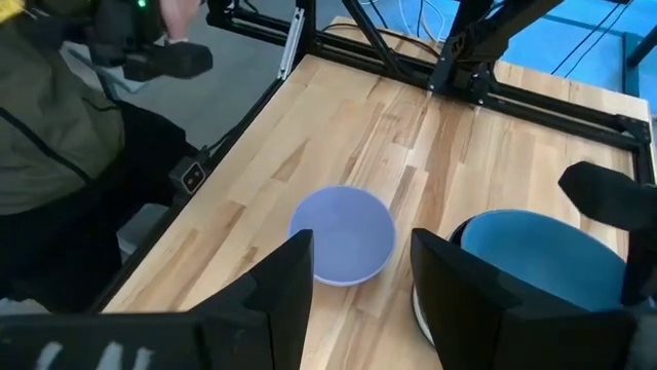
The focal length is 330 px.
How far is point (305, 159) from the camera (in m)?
0.62
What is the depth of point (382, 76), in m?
0.77
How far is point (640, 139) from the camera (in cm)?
65.9
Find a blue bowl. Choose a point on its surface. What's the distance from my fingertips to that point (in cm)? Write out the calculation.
Where the fingertips would meet: at (366, 243), depth ≈ 10.9 cm
Blue bowl: at (347, 219), depth ≈ 50.6 cm
Ahead = object depth - fingertip depth = 50.6 - 10.9 = 39.7 cm
Right of the fingertips ≈ 0.9 cm
Down from the fingertips ≈ 3.1 cm
Straight-line distance = sqrt(ahead^2 + right^2 + down^2) = sqrt(39.7^2 + 0.9^2 + 3.1^2) = 39.8 cm
